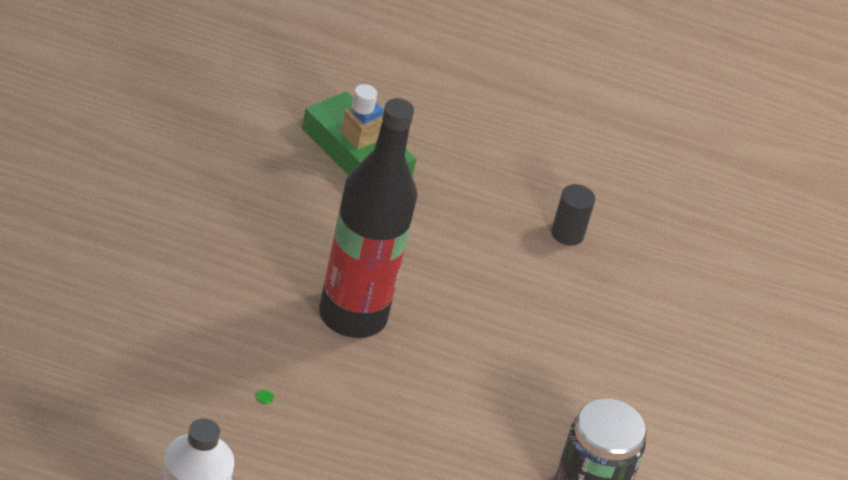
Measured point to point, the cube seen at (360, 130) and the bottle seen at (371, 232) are 0.28 m apart.
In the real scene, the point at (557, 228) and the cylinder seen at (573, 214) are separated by 0.03 m, point to point.
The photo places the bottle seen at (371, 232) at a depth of 2.78 m.
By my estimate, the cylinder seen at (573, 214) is 3.02 m from the camera.
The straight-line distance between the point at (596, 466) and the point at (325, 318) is 0.36 m.
